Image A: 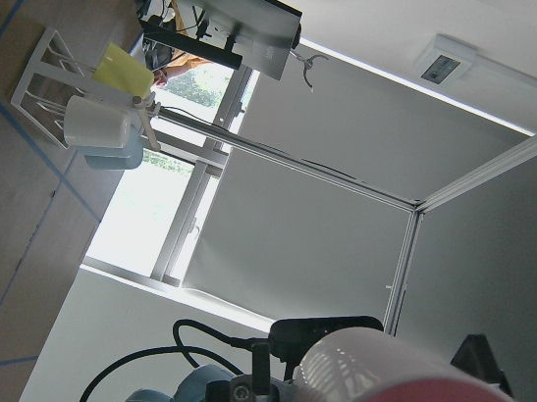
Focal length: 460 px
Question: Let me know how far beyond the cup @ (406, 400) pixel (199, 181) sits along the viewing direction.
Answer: 9ft.

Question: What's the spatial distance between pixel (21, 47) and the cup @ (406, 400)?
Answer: 2ft.

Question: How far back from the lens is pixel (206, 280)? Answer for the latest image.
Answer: 8ft.

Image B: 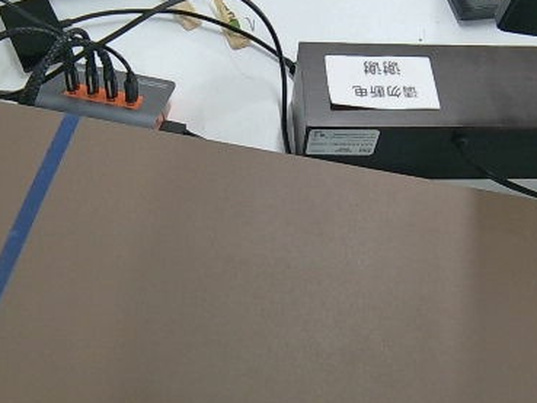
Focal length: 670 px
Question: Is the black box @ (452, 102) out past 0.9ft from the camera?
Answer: Yes.

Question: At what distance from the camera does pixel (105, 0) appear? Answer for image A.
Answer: 3ft.

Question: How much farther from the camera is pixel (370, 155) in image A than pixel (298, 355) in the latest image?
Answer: 8ft.

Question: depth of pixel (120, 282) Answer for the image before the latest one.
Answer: 8ft.

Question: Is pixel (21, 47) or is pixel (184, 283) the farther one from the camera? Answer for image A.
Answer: Pixel (184, 283).

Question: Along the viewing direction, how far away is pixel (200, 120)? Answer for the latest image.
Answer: 2ft.

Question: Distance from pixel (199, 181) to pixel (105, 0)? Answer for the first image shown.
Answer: 7ft.

